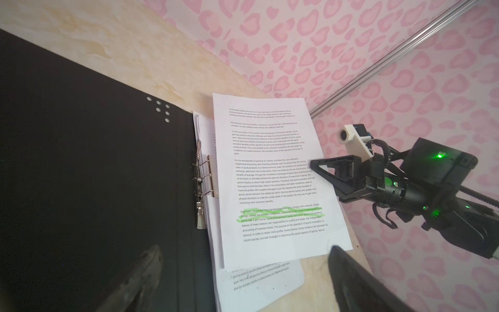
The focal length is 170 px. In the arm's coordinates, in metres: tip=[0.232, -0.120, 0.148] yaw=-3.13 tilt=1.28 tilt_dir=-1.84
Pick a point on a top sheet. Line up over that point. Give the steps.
Top sheet: at (283, 221)
Going straight down, the gripper lands at: (144, 284)
Error right in the picture ≈ 0.167 m
Error up in the picture ≈ 0.082 m
Picture right, in the arm's axes = (cos(yaw), sin(yaw)) = (cos(-3.13), sin(-3.13)) = (-1.000, -0.012)
Picture up, in the arm's axes = (-sin(yaw), cos(yaw)) = (0.012, -1.000)
Move = error right × picture right + error up × picture up = 0.167 × (-1.000, -0.012) + 0.082 × (0.012, -1.000) = (-0.166, -0.084) m
Goal = tip + move = (0.232, -0.120) + (-0.166, -0.084) = (0.066, -0.204) m
Length of the move = √((-0.166)² + (-0.084)²) = 0.186 m
Lined up before the move (within 0.02 m)? 0.186 ≥ 0.02, so no
